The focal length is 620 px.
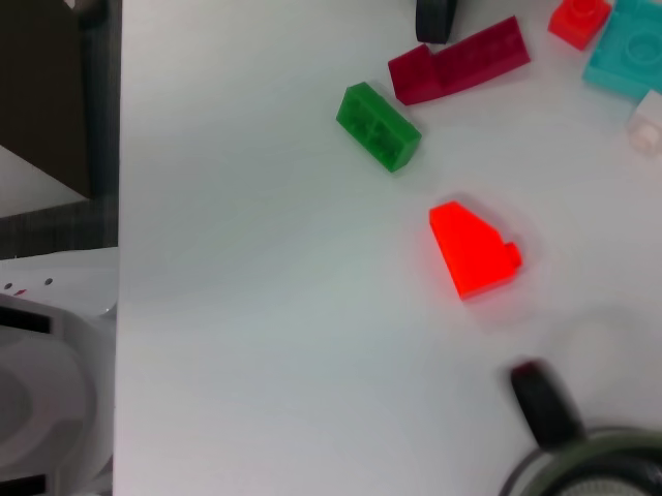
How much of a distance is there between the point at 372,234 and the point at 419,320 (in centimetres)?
3.6

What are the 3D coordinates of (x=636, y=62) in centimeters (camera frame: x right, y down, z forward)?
(10.4, -6.5, 22.0)

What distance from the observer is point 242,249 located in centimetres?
23.9

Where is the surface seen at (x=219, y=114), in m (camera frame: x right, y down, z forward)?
(-0.048, -0.055, 0.254)

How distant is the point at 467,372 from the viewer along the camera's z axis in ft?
0.708

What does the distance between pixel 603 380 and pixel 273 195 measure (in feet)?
0.439

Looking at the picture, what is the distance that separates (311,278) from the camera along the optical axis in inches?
9.15

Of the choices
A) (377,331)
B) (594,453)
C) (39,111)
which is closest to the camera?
(594,453)

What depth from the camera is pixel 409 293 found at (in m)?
0.225

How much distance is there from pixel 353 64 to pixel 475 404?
0.137 metres

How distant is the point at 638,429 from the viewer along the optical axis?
204 mm

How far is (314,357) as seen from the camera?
22.6cm

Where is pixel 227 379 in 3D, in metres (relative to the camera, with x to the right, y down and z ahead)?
(-0.040, 0.048, 0.229)

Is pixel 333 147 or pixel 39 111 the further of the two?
pixel 39 111

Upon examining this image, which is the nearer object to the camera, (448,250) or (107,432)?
(448,250)

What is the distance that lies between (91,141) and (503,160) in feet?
2.982

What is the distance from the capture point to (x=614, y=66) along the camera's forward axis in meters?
0.221

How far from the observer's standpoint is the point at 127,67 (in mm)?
265

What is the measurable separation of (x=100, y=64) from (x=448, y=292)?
38.62 inches

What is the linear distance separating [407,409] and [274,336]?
0.178 feet

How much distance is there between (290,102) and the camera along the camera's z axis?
9.83 inches

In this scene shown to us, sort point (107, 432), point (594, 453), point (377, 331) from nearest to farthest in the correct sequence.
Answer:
point (594, 453) → point (377, 331) → point (107, 432)

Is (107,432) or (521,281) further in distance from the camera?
(107,432)
